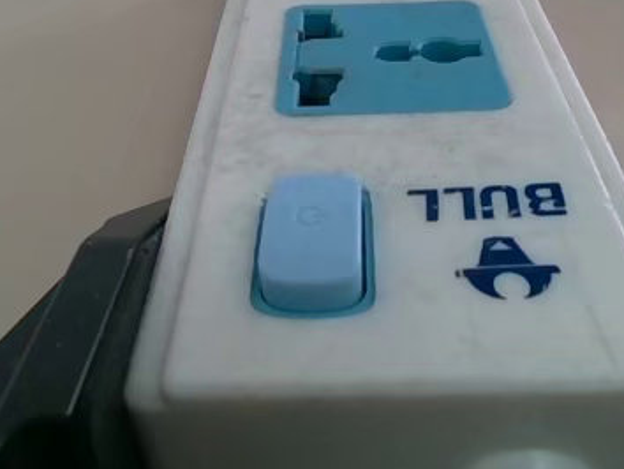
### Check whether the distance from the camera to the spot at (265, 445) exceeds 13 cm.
no

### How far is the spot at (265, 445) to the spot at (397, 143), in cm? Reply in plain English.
A straight line from the spot at (265, 445) to the spot at (397, 143) would be 3.9 cm long.

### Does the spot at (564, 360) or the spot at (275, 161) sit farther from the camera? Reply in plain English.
In this photo, of the spot at (564, 360) and the spot at (275, 161), the more distant one is the spot at (275, 161).

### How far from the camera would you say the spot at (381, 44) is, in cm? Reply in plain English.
The camera sees the spot at (381, 44) at a depth of 10.5 cm.

